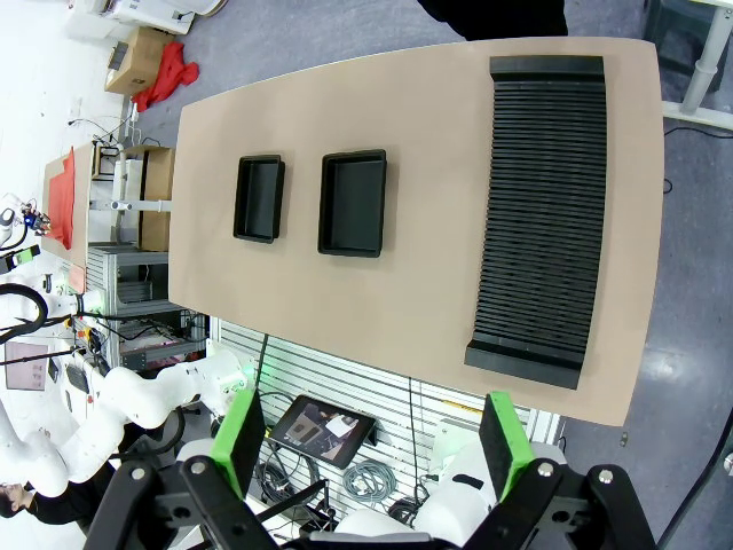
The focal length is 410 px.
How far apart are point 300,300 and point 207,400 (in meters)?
0.52

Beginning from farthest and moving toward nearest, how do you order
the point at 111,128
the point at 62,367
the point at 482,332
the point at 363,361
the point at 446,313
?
the point at 111,128, the point at 62,367, the point at 363,361, the point at 446,313, the point at 482,332

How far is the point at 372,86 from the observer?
0.72 meters

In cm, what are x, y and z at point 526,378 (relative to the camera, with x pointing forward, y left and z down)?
(56.1, -23.5, 13.6)

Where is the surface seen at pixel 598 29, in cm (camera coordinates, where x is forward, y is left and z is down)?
(116.7, -88.9, -98.4)

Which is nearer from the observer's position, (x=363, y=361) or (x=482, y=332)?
(x=482, y=332)

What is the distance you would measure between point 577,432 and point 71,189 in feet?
8.49

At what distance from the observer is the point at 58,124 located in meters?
2.51

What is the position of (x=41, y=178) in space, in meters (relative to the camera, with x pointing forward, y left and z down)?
(2.509, 2.649, -0.881)

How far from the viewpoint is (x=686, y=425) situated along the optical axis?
112.3cm

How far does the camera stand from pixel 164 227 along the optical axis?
7.142 feet

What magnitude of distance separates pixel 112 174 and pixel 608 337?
11.637 feet

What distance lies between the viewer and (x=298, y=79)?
0.82 m

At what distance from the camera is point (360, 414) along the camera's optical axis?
958 mm

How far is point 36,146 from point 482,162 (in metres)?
3.49

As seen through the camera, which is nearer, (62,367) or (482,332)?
(482,332)

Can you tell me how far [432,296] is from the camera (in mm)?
688

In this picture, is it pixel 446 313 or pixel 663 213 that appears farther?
pixel 663 213

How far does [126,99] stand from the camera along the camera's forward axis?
2.94 meters

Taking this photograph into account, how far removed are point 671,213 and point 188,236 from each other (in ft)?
5.13

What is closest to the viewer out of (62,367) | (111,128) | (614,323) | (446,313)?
(614,323)

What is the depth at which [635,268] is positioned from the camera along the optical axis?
1.640 feet

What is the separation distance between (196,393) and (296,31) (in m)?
1.91
